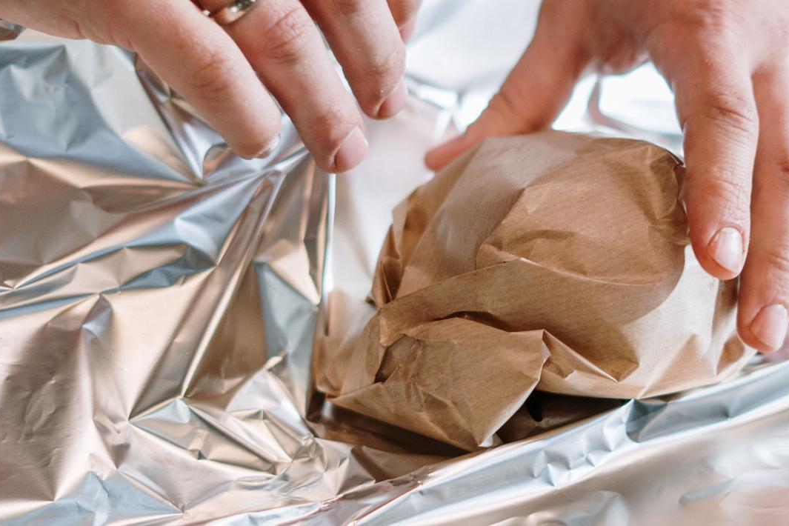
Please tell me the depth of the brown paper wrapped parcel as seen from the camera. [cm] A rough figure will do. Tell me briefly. That's 42 cm.
